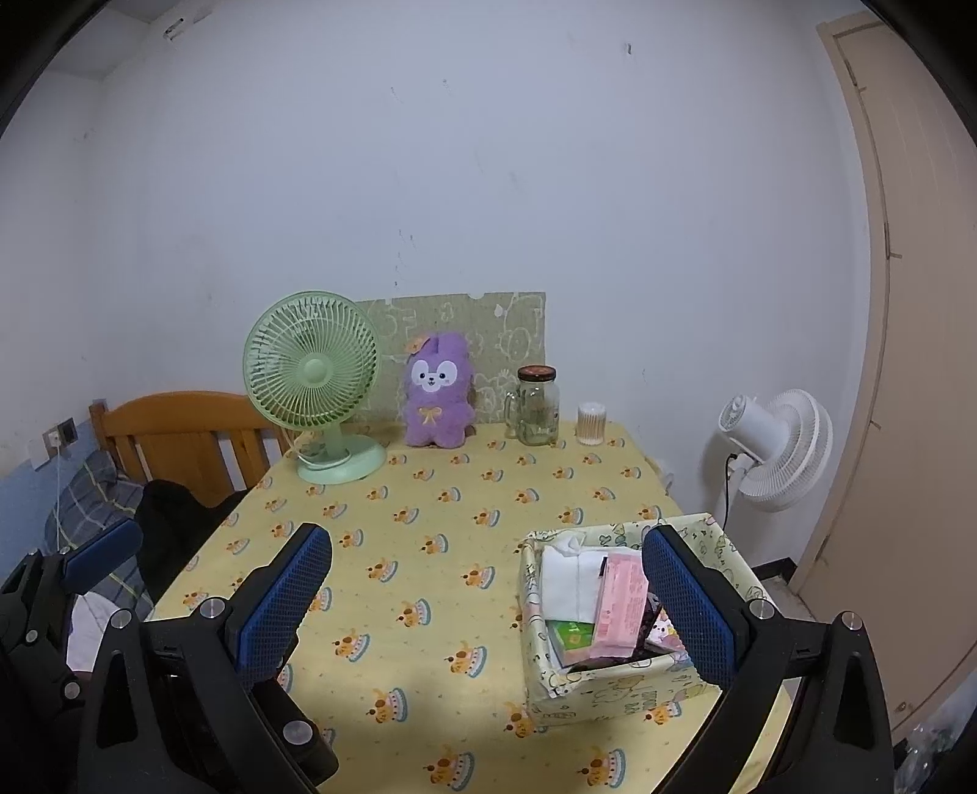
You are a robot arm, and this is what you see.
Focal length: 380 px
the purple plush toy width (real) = 123 millimetres
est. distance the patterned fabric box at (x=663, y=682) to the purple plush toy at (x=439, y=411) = 583 millimetres
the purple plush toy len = 225 millimetres
